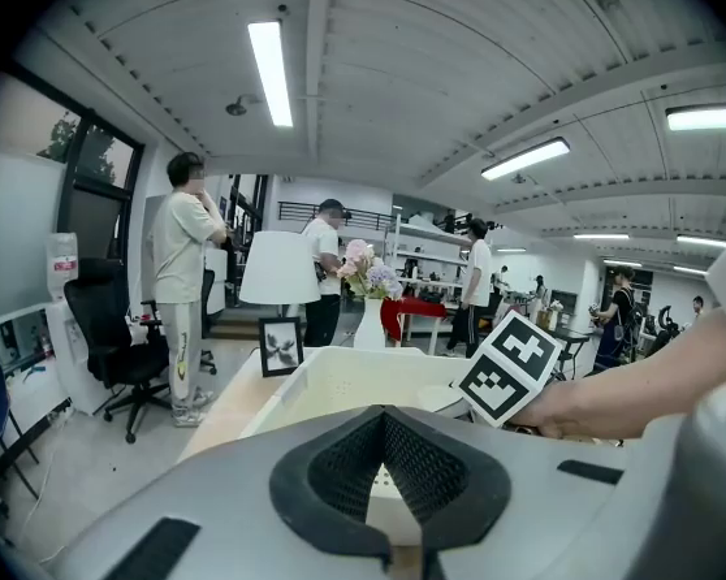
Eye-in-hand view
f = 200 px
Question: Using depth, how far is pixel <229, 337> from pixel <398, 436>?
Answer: approx. 3.16 meters

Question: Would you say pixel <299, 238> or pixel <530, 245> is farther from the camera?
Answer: pixel <530, 245>

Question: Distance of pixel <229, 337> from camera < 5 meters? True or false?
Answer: true

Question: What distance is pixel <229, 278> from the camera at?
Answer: approx. 3.40 meters

